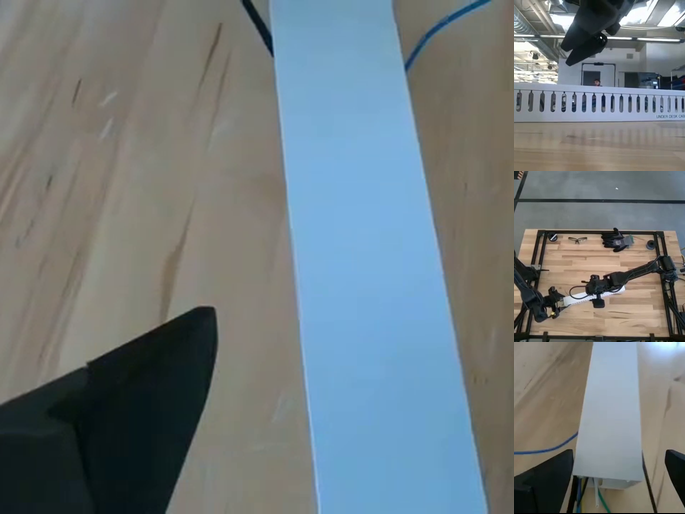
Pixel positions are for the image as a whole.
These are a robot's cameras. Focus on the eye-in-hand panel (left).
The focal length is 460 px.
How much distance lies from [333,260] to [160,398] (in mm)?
84

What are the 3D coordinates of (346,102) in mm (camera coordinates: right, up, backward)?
(33, 57, -167)

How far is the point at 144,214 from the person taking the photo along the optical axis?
233mm

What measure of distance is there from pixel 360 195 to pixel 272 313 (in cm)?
7.4

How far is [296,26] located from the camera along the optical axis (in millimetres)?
183

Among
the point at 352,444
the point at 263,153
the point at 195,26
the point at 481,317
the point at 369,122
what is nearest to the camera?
the point at 352,444

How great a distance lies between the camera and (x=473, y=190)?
0.663ft

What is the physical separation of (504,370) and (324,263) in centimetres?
9.6

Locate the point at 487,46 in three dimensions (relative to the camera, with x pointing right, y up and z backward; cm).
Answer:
(11.7, 10.8, -22.0)

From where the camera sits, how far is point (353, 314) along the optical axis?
14.5cm

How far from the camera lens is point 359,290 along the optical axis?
0.483 feet

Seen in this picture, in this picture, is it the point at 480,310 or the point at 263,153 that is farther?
the point at 263,153

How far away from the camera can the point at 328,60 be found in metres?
0.174

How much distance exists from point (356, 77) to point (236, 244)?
0.091 m

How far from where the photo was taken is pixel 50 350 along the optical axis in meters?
0.224

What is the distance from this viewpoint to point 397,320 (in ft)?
0.464
